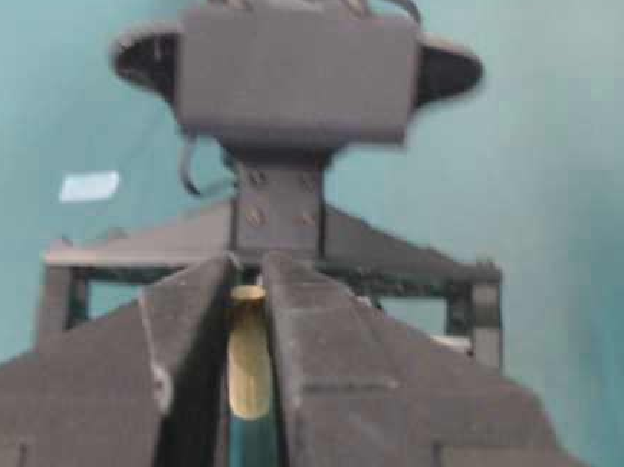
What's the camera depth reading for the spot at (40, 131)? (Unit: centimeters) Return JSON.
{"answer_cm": 47.3}
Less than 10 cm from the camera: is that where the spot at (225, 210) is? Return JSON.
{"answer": false}
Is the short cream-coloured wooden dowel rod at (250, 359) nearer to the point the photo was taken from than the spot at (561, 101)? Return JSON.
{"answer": true}
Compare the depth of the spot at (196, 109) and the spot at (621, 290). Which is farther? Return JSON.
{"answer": "spot at (621, 290)"}
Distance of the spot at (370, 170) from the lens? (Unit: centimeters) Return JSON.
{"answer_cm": 46.0}
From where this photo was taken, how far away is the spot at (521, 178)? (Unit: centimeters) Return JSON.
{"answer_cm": 46.5}
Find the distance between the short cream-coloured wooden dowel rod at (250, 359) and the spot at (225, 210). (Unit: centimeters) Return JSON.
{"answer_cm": 13.0}
